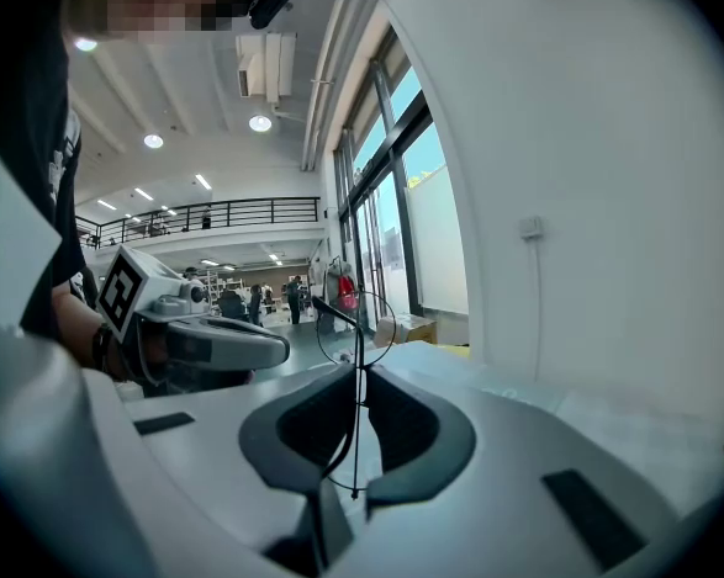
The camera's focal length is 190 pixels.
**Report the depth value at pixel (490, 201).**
73.1 cm.

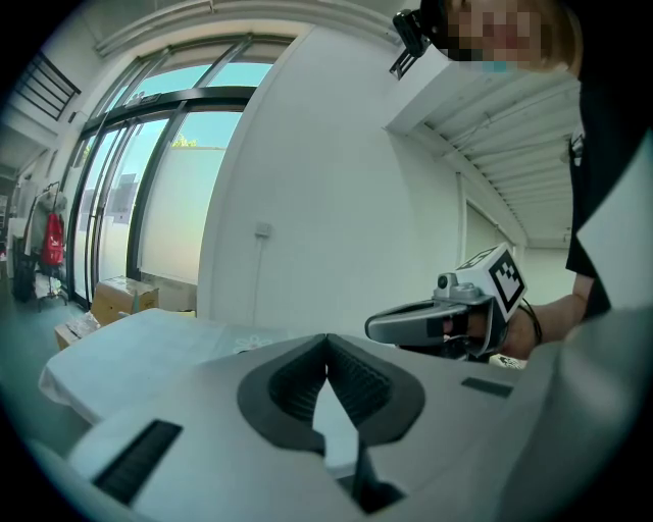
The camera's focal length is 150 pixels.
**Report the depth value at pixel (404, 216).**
118.1 cm.

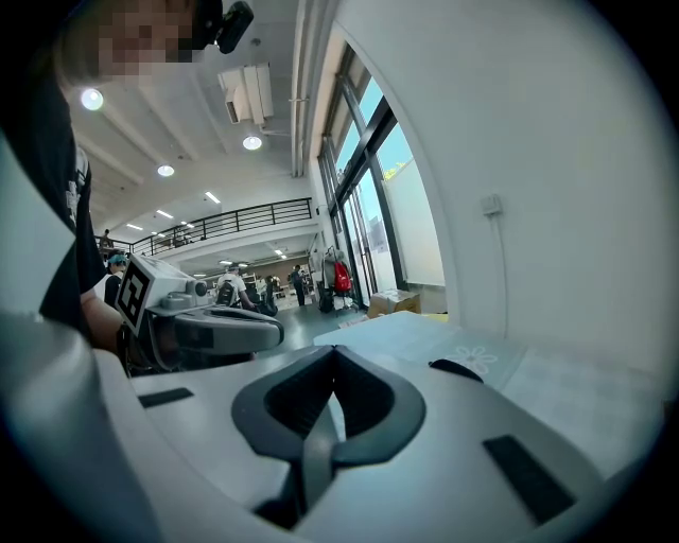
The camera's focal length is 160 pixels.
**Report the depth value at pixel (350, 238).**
350.7 cm.

